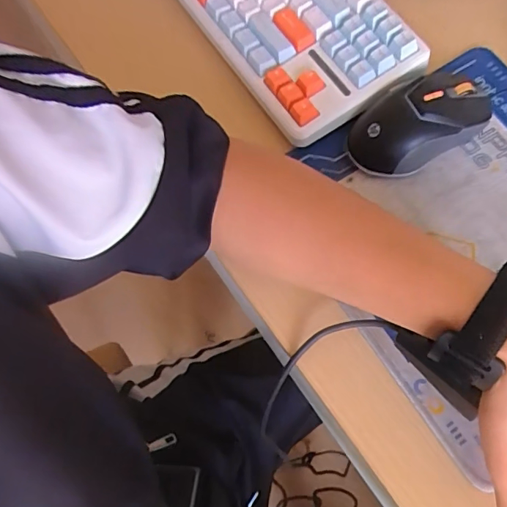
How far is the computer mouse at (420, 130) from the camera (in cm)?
36.9
